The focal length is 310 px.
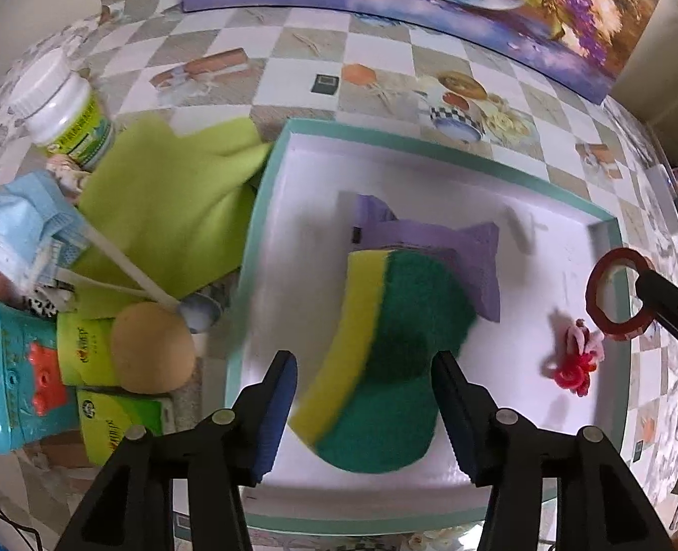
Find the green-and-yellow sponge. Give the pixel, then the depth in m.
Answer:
(394, 351), 0.122 m

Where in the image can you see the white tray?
(514, 175)

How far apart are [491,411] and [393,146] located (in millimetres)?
165

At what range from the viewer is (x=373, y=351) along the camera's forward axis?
120 mm

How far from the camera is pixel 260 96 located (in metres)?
0.208

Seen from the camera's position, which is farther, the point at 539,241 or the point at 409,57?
the point at 409,57

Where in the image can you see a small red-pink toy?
(577, 361)

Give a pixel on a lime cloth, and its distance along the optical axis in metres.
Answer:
[163,210], 0.139 metres

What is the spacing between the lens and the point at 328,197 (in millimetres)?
189

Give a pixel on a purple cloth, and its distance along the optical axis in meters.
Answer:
(469, 256), 0.152 meters

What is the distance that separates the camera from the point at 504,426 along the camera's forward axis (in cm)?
6.6

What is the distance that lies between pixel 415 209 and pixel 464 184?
48mm

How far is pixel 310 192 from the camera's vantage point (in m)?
0.189

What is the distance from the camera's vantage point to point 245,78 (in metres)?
0.212

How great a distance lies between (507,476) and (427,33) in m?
0.385

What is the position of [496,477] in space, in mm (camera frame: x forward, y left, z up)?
(58, -39, -51)

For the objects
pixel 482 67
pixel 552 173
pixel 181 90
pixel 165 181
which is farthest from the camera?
pixel 482 67

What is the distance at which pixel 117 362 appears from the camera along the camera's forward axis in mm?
121

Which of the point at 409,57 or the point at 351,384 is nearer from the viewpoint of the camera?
the point at 351,384

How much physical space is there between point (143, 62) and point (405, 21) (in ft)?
0.944

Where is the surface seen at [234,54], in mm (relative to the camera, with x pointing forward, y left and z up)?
(218, 100, 203)

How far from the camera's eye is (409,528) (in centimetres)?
12.3
